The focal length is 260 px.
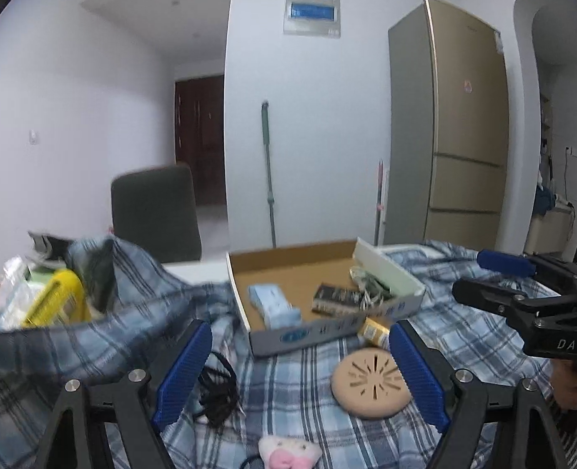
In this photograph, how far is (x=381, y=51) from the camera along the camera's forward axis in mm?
1185

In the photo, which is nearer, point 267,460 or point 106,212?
point 267,460

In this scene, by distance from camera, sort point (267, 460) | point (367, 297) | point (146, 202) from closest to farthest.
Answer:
1. point (267, 460)
2. point (367, 297)
3. point (146, 202)

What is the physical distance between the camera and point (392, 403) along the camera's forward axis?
172mm

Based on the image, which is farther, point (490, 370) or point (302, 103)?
point (302, 103)

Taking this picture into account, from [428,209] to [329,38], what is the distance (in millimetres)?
1110

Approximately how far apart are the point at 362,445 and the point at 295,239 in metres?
1.389

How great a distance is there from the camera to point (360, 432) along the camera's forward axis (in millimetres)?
161

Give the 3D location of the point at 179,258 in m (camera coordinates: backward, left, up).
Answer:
(-1.074, 0.490, -0.101)

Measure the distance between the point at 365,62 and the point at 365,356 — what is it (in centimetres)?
154.7

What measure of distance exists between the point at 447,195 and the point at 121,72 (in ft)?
9.739

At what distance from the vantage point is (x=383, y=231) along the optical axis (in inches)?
61.34

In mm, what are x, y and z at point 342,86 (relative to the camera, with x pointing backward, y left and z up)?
(-1260, -293, 848)

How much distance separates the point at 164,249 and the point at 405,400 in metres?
1.050

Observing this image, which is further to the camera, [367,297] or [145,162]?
[145,162]

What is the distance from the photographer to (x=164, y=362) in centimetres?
7.3

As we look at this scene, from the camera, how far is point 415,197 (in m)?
1.141

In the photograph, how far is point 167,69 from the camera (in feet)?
9.710

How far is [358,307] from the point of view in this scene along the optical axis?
30.2cm

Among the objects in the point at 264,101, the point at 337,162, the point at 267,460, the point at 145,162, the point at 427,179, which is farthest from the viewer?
the point at 145,162

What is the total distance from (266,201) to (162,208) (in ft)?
2.098

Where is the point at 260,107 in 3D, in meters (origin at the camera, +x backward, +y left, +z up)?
(-1.276, 0.157, 0.698)

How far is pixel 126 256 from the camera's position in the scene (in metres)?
0.242
